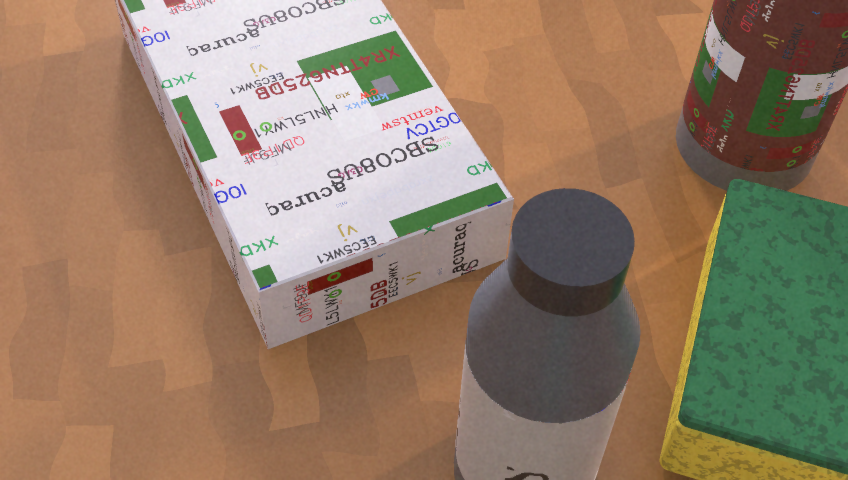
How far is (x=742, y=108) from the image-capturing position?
0.420 meters

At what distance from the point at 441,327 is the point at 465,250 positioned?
29 millimetres

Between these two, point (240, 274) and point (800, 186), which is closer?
point (240, 274)

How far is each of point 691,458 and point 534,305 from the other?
120mm

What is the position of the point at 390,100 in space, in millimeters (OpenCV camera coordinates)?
(-13, -53, 428)

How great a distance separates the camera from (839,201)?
453 mm

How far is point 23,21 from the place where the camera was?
1.654 feet

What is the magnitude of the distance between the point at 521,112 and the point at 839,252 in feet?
0.481

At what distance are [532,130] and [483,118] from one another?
2.1cm

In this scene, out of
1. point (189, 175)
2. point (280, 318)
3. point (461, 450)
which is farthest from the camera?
point (189, 175)

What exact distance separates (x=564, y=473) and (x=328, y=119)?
164 millimetres

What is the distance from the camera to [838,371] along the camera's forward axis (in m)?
0.361

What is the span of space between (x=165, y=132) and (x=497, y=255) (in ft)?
0.487

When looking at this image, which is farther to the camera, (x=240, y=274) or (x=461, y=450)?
(x=240, y=274)

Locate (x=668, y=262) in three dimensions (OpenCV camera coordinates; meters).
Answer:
(0.093, 0.009, 0.433)

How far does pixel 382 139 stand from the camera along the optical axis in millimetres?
416

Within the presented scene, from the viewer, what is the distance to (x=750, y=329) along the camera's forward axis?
0.370 meters

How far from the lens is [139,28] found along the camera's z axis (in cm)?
44.9

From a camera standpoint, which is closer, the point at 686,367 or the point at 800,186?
the point at 686,367

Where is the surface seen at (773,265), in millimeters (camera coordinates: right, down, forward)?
(119, 9, 386)

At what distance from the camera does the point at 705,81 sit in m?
0.430

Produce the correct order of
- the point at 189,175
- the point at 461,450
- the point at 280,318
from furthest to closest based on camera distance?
the point at 189,175, the point at 280,318, the point at 461,450

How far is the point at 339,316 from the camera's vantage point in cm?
40.9
